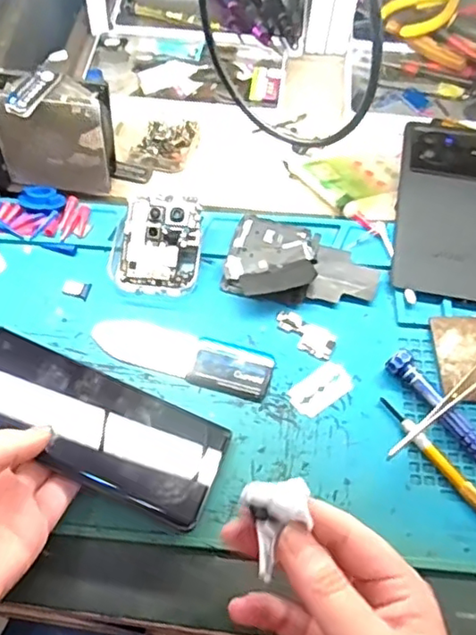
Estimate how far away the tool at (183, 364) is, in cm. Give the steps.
Edge pixels: (91, 330), (270, 383)
Real size parallel to the image plane ~ 12.5 cm
Apparent size = sqrt((270 - 91)**2 + (383 - 330)**2) = 187 px
Focal length ~ 600 px
Distance = focal length * real size / apparent size = 600 * 12.5 / 187 = 40.1 cm
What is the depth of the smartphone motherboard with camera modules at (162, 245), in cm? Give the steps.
Edge pixels: (157, 195), (157, 293)
Real size parallel to the image plane ~ 7.0 cm
Apparent size = 293 - 195 = 98 px
Distance = focal length * real size / apparent size = 600 * 7.0 / 98 = 42.9 cm
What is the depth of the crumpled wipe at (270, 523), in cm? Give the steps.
Edge pixels: (268, 481), (268, 583)
Real size parallel to the image plane ~ 4.6 cm
Apparent size = 583 - 481 = 102 px
Distance = focal length * real size / apparent size = 600 * 4.6 / 102 = 27.1 cm
